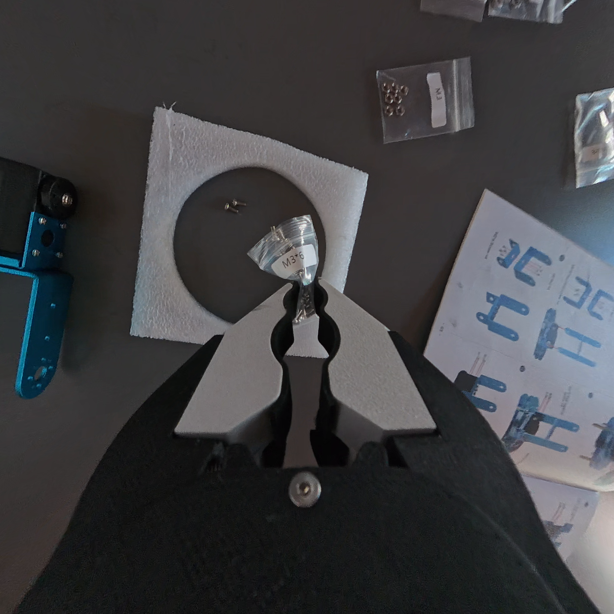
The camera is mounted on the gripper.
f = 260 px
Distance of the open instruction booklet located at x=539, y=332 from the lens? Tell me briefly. Roughly 21.7 cm.
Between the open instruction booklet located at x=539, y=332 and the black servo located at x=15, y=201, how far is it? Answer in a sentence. They're about 34.4 cm apart.
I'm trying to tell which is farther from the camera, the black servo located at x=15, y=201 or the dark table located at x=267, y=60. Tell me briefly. The dark table, by depth.
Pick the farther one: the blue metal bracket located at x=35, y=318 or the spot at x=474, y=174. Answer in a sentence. The spot at x=474, y=174 is the more distant one.
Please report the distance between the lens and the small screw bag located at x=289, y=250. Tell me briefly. Around 12.3 cm.
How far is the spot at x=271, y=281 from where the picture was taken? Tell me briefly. Estimated at 16.8 cm.
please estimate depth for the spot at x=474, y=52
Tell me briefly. Estimated at 16.8 cm.
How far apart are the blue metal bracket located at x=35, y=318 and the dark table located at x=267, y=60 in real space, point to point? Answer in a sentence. I'd say 17.8 cm.
